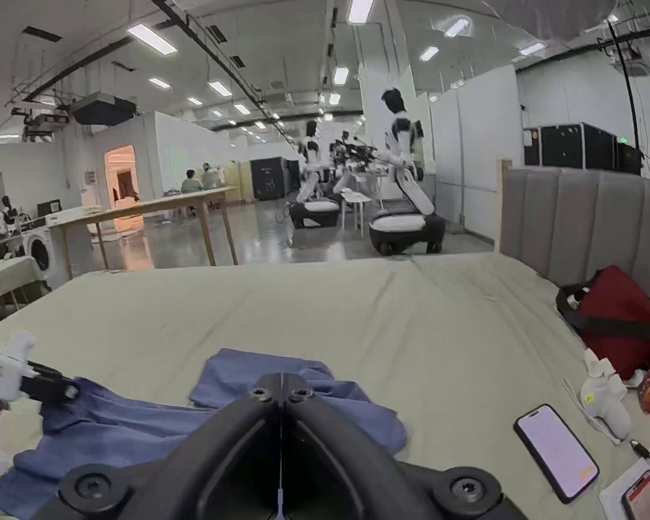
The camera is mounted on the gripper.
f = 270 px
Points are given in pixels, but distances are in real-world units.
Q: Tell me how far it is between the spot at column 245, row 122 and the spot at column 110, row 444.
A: 8.82m
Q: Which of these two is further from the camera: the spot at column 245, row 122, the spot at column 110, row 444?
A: The spot at column 245, row 122
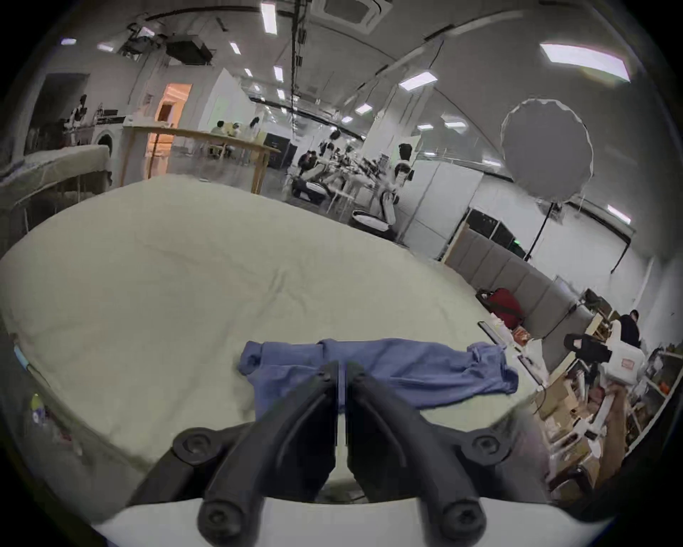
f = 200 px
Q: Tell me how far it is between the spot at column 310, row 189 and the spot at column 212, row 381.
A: 3.83m
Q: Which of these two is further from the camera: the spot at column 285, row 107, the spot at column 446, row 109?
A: The spot at column 285, row 107
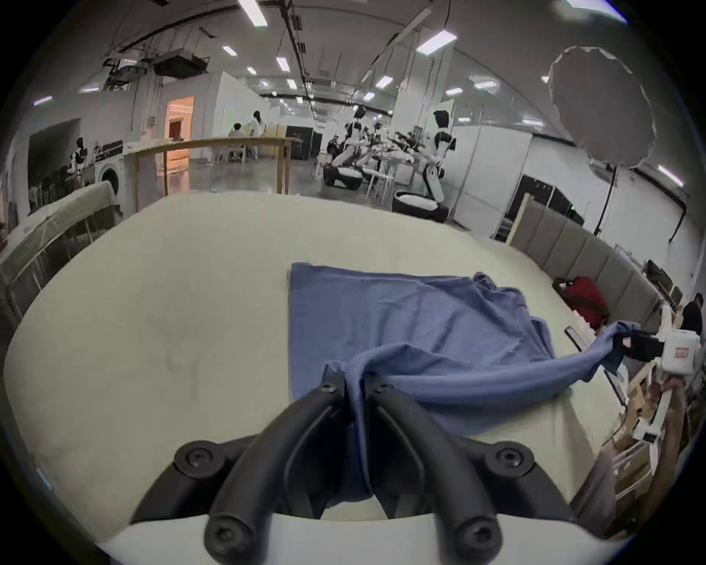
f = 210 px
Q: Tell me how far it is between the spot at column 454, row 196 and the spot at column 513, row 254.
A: 2.72m
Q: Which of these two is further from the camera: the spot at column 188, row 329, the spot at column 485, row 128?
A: The spot at column 485, row 128
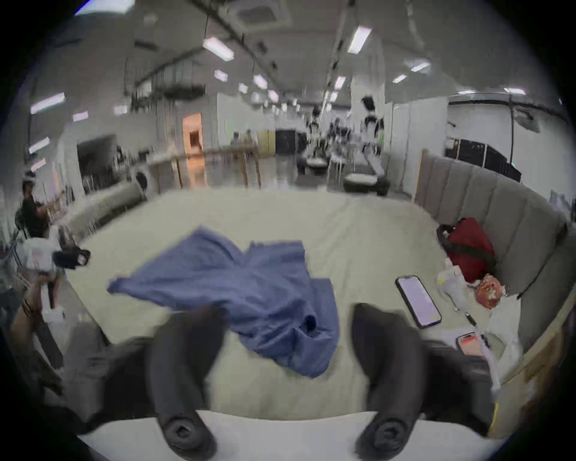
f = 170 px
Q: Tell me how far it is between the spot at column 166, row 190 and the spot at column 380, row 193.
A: 3.50m
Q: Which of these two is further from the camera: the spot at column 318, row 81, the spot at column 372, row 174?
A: The spot at column 318, row 81
